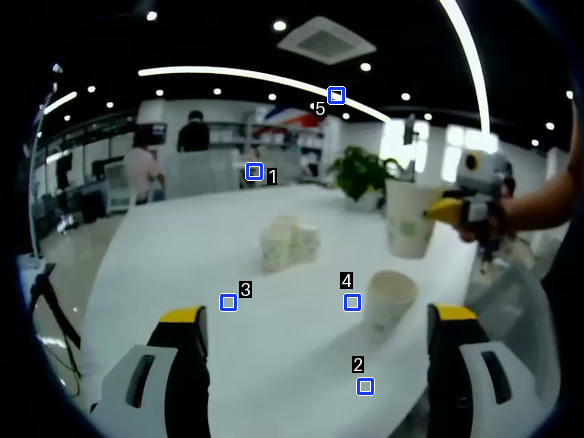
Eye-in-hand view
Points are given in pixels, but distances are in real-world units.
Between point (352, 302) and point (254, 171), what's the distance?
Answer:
around 2.78 meters
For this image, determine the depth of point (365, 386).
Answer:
around 0.18 meters
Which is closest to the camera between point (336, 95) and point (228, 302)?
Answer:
point (228, 302)
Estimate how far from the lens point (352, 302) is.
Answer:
around 0.34 meters
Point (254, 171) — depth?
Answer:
around 2.77 meters
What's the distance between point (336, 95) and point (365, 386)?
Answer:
around 5.00 meters
